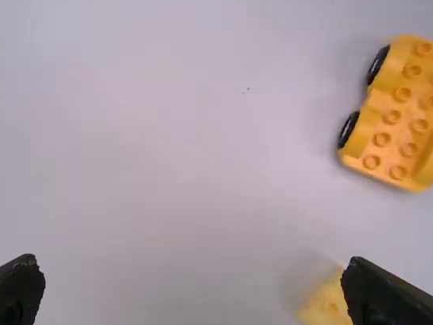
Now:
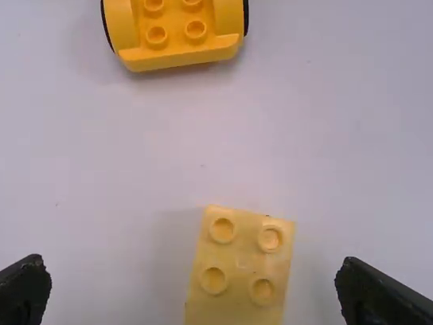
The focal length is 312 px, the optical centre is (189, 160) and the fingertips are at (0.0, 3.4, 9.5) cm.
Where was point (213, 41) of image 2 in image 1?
[407, 182]
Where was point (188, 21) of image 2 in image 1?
[398, 163]
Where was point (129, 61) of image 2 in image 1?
[346, 164]
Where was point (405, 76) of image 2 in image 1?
out of view
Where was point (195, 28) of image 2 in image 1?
[400, 170]
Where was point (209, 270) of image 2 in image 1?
[330, 304]
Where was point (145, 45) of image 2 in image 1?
[361, 160]
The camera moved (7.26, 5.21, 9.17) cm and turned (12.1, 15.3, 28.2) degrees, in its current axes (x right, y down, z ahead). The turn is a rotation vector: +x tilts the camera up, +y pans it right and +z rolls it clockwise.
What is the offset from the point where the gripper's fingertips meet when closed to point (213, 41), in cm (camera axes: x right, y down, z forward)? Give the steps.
Same point in image 1: (407, 182)
Lens distortion: small
Without the rotation = (407, 182) rotated by (-12.1, -15.3, -28.2) degrees = (305, 165)
Disparity in y = 165 - 41 = 124 px
Pixels from centre = 165 - 160 = 5 px
Depth = (focal length * move down - pixels from centre * move ahead) / disparity = (312 * 5.21 - 5 * 9.17) / 124 = (1625.52 - 45.85) / 124 = 1579.67 / 124 = 12.7 cm
Right of the camera = (x - centre x) * depth / focal length = (213 - 189) * 12.7 / 312 = 1.0 cm
Down from the camera = (y - centre y) * depth / focal length = (41 - 160) * 12.7 / 312 = -4.8 cm
Offset = (right, down, depth) - fingertips = (1.0, -4.8, 12.7) - (0.0, 3.4, 9.5) = (1.0, -8.2, 3.2) cm
Between the fingers? no
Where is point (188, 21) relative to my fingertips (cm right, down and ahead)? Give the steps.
Same point in image 1: (398, 163)
Lens distortion: small
Without the rotation = (398, 163) rotated by (-12.1, -15.3, -28.2) degrees = (290, 154)
Disparity in y = 154 - 21 = 133 px
Pixels from centre = 154 - 160 = -6 px
Depth = (focal length * move down - pixels from centre * move ahead) / disparity = (312 * 5.21 - (-6) * 9.17) / 133 = (1625.52 - (-55.02)) / 133 = 1680.54 / 133 = 12.6 cm
Right of the camera = (x - centre x) * depth / focal length = (188 - 189) * 12.6 / 312 = 0.0 cm
Down from the camera = (y - centre y) * depth / focal length = (21 - 160) * 12.6 / 312 = -5.6 cm
Offset = (right, down, depth) - fingertips = (0.0, -5.6, 12.6) - (0.0, 3.4, 9.5) = (0.0, -9.0, 3.1) cm
Between the fingers? no
